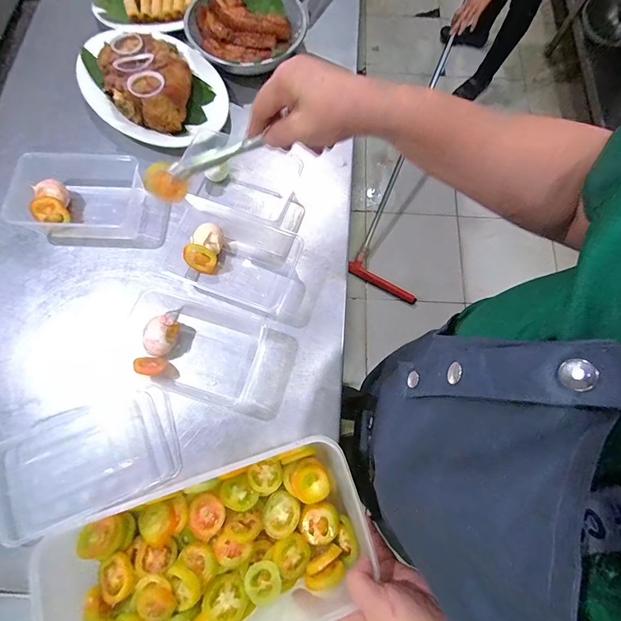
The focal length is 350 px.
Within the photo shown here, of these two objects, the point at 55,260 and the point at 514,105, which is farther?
the point at 514,105

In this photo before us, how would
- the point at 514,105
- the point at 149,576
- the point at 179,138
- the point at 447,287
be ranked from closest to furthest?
the point at 149,576 < the point at 179,138 < the point at 447,287 < the point at 514,105

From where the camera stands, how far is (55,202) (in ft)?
1.707

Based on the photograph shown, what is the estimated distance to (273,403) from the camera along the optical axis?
1.547 ft

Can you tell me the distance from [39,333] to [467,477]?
22.06 inches

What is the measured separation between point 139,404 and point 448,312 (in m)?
1.283

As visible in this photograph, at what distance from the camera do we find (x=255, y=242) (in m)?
0.546

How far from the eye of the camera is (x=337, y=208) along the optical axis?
1.832 feet

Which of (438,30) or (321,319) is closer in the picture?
(321,319)

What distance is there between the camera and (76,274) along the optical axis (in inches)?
20.55

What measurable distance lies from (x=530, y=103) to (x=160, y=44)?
86.43 inches

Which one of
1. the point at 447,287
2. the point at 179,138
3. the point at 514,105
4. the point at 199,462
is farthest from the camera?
the point at 514,105

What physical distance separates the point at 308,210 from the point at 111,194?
0.318 m

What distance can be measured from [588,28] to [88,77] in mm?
2275

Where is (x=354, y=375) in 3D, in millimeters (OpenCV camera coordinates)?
(181, 268, 1433)

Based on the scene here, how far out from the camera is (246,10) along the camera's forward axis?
659 millimetres

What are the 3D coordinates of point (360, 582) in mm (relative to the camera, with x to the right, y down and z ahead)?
(46, 253, 325)

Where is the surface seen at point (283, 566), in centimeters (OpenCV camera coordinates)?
(-3.0, 28.7, 39.3)

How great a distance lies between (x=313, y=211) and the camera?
1.850 ft

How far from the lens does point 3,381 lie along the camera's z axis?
47.3 centimetres

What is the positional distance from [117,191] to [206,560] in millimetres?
537

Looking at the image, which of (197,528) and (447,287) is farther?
(447,287)

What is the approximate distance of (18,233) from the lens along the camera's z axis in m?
0.539
